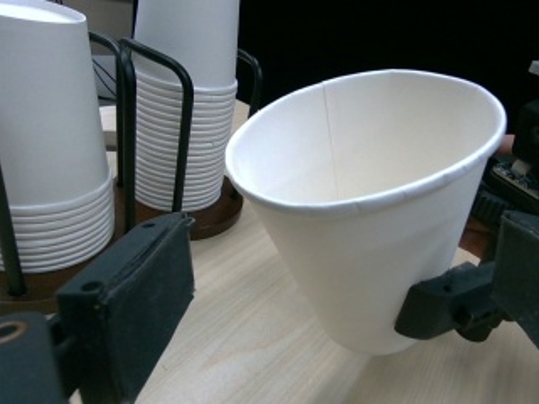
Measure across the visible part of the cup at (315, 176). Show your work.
Actual size ≈ 7.8 cm
Opposite edges: (229, 142), (460, 235)
Size in pixels = √((460 − 229)² + (235 − 142)²) = 249 px
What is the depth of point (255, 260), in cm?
27.9
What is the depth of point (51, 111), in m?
0.171
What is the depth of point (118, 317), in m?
0.060
